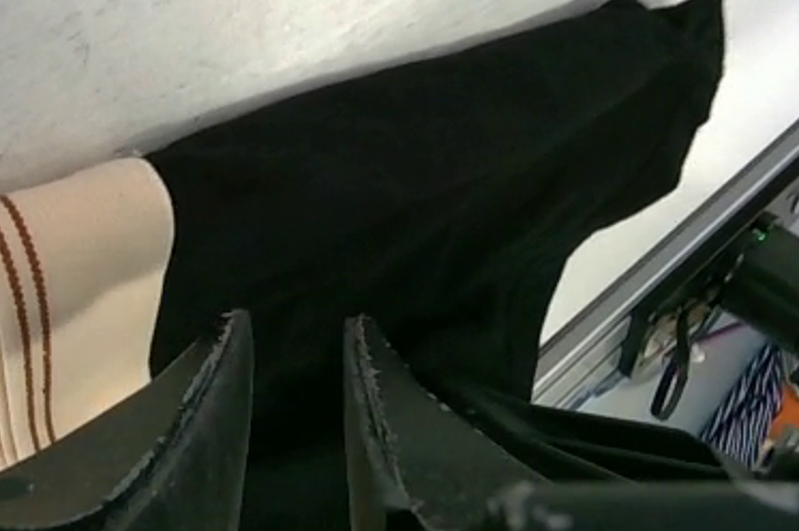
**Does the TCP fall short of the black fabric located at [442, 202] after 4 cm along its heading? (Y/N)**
Y

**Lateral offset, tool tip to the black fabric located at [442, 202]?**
Looks like 3 cm to the right.

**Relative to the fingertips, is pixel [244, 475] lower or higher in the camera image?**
Pixel [244, 475] is lower in the camera image.

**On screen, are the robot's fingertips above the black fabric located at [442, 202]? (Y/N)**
N.

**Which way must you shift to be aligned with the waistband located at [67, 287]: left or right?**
Pretty sure it's left.

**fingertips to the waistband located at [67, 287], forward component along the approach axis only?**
Estimated 1 cm.

